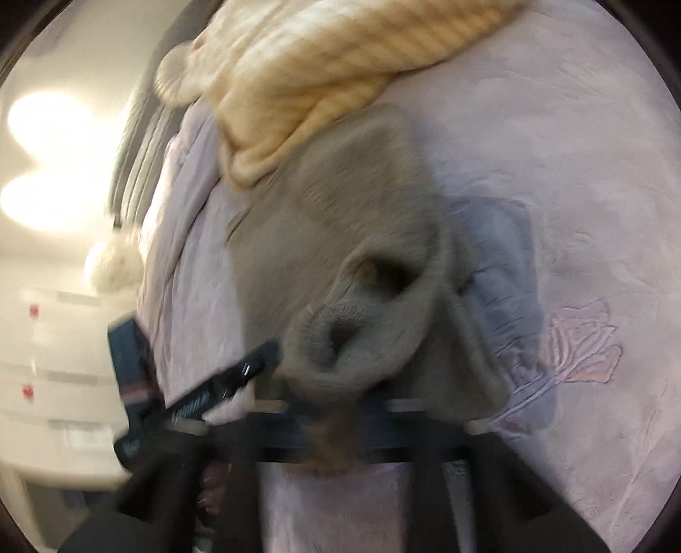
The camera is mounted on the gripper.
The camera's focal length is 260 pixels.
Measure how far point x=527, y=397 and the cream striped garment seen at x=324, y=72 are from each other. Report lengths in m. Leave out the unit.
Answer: 0.293
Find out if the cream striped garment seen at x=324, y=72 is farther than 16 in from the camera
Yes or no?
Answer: no
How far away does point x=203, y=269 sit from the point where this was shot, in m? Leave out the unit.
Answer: 0.449
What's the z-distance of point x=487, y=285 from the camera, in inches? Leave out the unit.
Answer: 5.1
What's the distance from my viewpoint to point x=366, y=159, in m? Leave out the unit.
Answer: 0.179
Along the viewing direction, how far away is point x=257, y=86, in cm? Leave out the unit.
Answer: 19.9
